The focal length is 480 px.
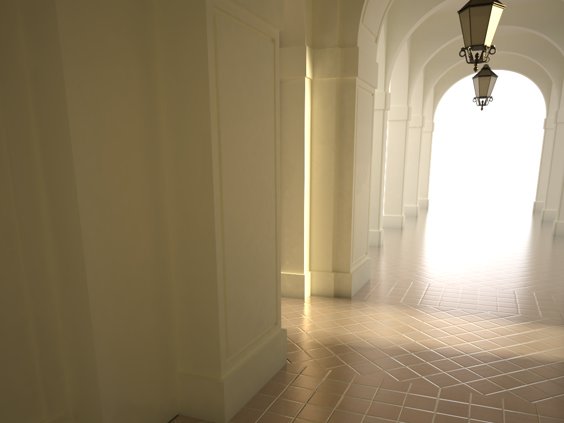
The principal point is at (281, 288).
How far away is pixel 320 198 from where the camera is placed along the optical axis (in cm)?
814

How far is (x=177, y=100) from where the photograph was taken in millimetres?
3845

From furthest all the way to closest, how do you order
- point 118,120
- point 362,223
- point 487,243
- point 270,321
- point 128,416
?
point 487,243, point 362,223, point 270,321, point 128,416, point 118,120

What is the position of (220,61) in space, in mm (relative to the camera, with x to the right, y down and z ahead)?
(-491, -1800, 3823)

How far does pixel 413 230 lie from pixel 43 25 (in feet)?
47.6

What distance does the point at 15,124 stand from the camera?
306cm

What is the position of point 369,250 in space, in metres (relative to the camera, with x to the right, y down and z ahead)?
(2.32, -1.01, 12.75)

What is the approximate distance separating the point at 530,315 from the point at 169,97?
6.20 metres

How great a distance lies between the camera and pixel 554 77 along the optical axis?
17201 millimetres

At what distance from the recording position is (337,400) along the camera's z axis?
15.8ft

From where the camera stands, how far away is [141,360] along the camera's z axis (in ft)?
13.0

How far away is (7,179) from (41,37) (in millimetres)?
905

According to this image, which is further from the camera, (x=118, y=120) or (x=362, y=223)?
(x=362, y=223)

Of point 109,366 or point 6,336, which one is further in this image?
point 109,366

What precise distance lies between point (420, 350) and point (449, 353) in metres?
0.35

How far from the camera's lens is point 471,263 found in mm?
11071

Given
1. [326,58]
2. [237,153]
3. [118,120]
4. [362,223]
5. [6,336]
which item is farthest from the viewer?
[362,223]

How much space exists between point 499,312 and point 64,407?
253 inches

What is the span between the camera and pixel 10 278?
3.17 m

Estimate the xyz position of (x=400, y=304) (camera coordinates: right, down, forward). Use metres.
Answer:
(1.96, 0.26, 8.00)

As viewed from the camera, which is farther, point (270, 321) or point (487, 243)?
point (487, 243)

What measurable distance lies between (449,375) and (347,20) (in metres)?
5.54

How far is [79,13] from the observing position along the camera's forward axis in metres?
3.07
